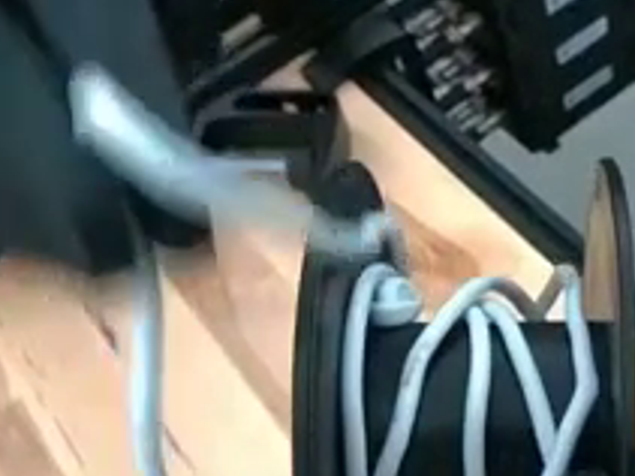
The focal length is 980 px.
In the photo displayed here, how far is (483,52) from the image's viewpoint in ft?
2.17

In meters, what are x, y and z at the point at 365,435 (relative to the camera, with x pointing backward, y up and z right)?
(-0.121, -0.024, 0.006)

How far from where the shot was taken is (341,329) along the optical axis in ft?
0.41

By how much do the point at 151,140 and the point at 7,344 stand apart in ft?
1.52

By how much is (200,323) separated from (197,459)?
0.07 meters

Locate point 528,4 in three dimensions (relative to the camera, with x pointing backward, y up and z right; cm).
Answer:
(-62.9, 14.9, 13.6)

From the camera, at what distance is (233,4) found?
600 mm

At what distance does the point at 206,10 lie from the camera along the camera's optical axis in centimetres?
15.5

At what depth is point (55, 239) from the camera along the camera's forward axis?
0.301ft

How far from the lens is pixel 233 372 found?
1.529ft

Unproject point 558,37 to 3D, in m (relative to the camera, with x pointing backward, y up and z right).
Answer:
(-0.653, 0.135, 0.162)

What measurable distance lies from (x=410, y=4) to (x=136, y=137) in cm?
54.1

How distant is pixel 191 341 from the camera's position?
0.49 meters

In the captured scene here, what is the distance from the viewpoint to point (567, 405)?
0.373 ft

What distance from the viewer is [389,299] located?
131 millimetres
